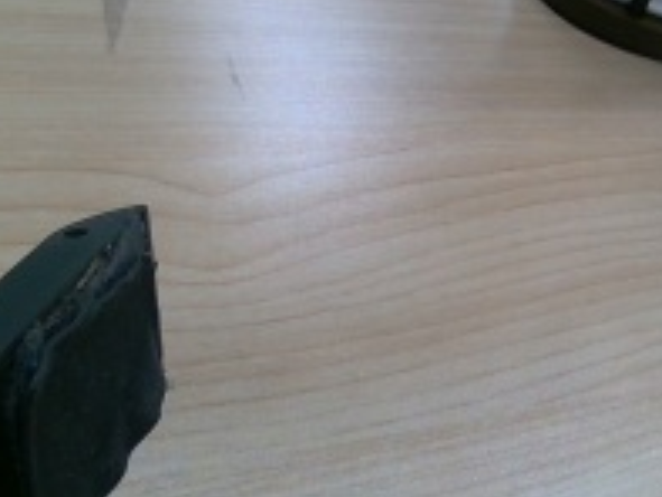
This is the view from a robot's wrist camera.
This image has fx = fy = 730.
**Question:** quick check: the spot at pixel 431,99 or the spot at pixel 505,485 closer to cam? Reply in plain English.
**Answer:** Of the spot at pixel 431,99 and the spot at pixel 505,485, nearest the camera position is the spot at pixel 505,485.

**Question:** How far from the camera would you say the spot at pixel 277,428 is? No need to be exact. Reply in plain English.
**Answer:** Seen from the camera, the spot at pixel 277,428 lies at a depth of 146 millimetres.

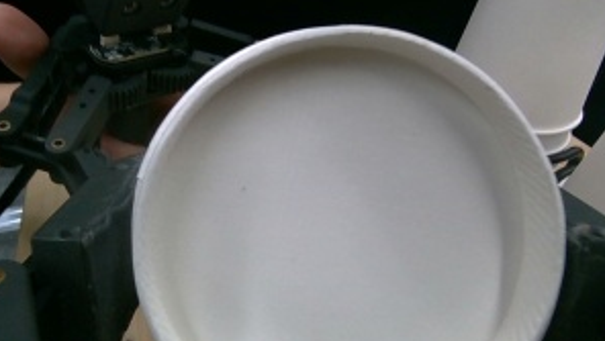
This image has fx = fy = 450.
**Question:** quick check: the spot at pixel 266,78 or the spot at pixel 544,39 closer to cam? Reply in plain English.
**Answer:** Of the spot at pixel 266,78 and the spot at pixel 544,39, nearest the camera position is the spot at pixel 266,78.

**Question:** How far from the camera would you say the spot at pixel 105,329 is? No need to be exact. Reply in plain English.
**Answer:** Seen from the camera, the spot at pixel 105,329 lies at a depth of 69 millimetres.

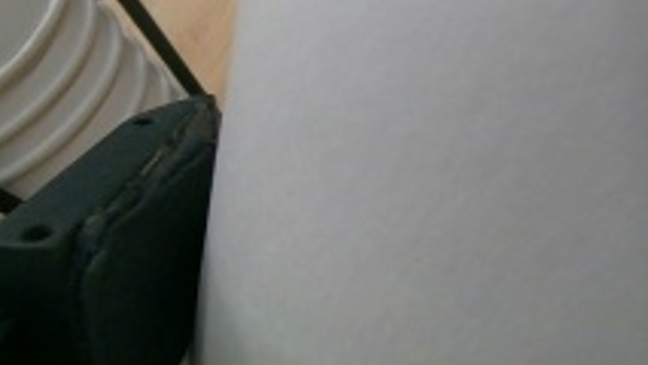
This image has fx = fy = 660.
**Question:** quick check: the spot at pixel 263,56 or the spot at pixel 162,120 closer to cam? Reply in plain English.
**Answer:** Of the spot at pixel 263,56 and the spot at pixel 162,120, nearest the camera position is the spot at pixel 263,56.

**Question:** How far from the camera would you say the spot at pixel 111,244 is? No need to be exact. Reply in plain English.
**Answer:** Seen from the camera, the spot at pixel 111,244 lies at a depth of 73 millimetres.

